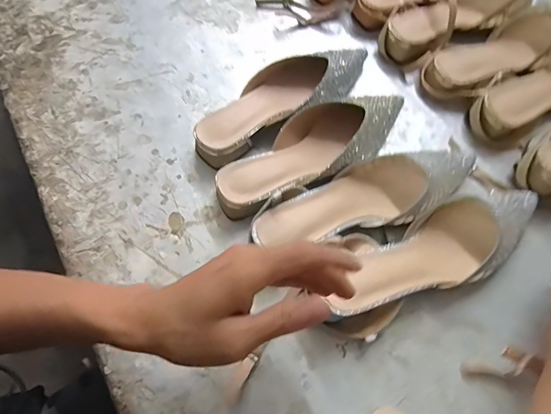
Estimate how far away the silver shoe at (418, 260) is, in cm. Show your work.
Edges: (325, 298), (518, 243)
Actual size across the view ≈ 20.2 cm
Apparent size = √((518 − 325)² + (298 − 243)²) = 201 px
Focal length ≈ 360 px
Distance = focal length × actual size ÷ apparent size = 360 × 20.2 ÷ 201 = 36.2 cm
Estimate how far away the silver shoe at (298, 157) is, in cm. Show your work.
Edges: (217, 194), (403, 99)
Actual size across the view ≈ 23.9 cm
Apparent size = √((403 − 217)² + (194 − 99)²) = 209 px
Distance = focal length × actual size ÷ apparent size = 360 × 23.9 ÷ 209 = 41.2 cm
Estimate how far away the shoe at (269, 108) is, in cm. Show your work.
Edges: (195, 149), (364, 48)
Actual size across the view ≈ 24.2 cm
Apparent size = √((364 − 195)² + (149 − 48)²) = 197 px
Distance = focal length × actual size ÷ apparent size = 360 × 24.2 ÷ 197 = 44.2 cm
